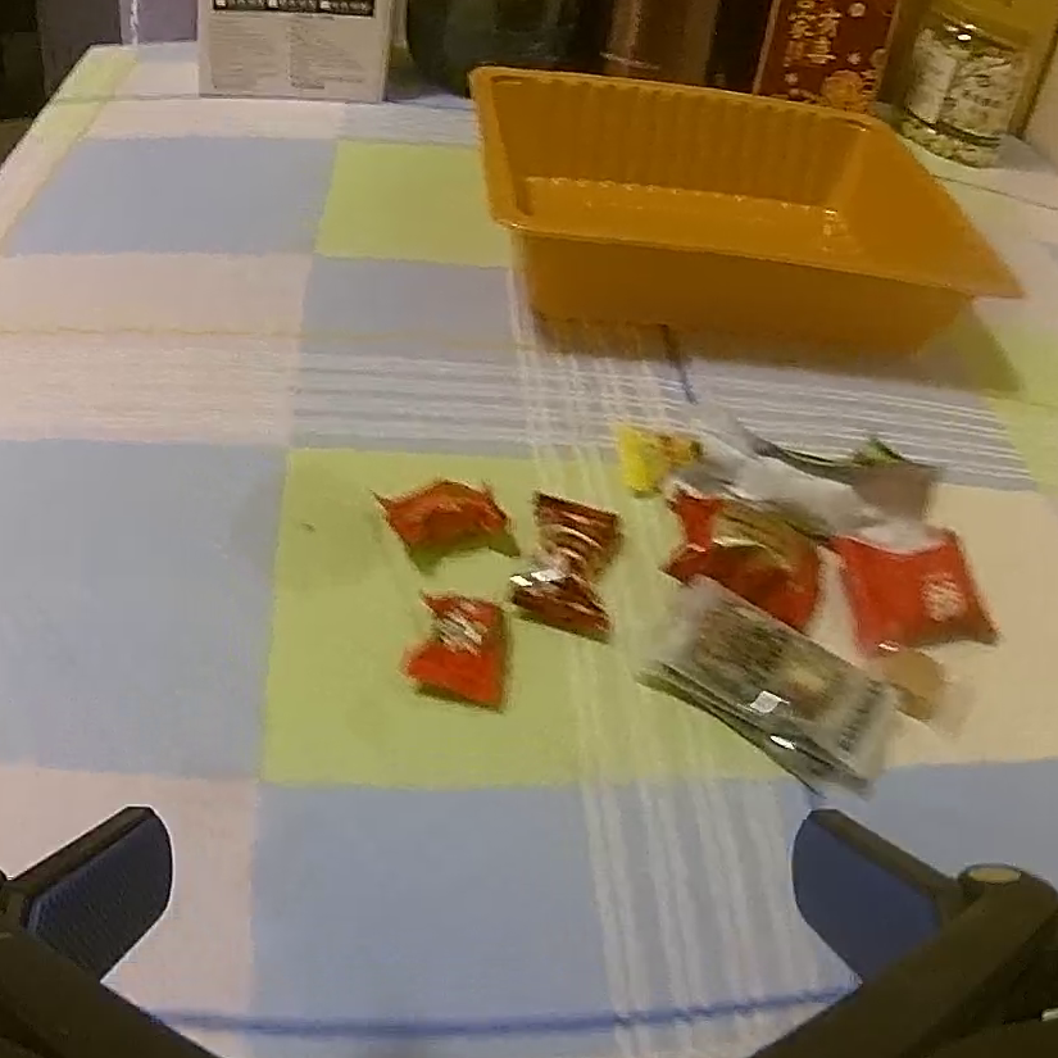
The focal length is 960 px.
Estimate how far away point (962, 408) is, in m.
0.442
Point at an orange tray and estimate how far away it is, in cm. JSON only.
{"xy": [654, 204], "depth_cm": 53.9}
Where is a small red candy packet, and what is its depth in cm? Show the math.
Location: (462, 661)
Endpoints: (449, 695), (474, 598)
Span in the image = √((474 − 449)² + (695 − 598)²) = 100 px
Physical span ≈ 3.3 cm
Distance = focal length × physical span / span in the image = 960 × 3.3 / 100 = 31.7 cm
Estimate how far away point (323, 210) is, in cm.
49.3
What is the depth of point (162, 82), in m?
0.596
